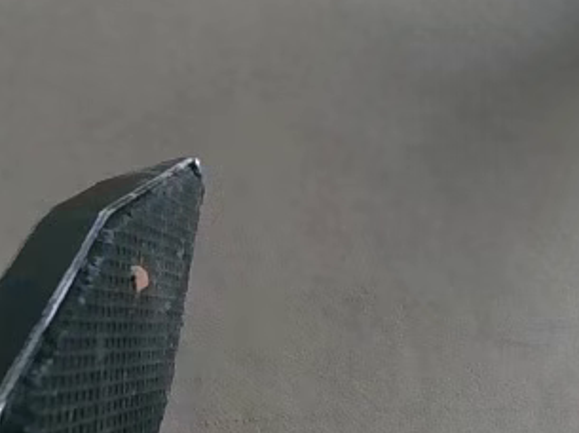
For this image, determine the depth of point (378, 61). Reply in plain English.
From the lens, point (378, 61) is about 7.8 in away.
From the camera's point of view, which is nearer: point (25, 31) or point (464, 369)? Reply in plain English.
Comparing how far point (25, 31) and point (464, 369) are from the camera, the nearer is point (464, 369).
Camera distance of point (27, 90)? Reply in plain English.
Point (27, 90) is at a depth of 7.1 in.
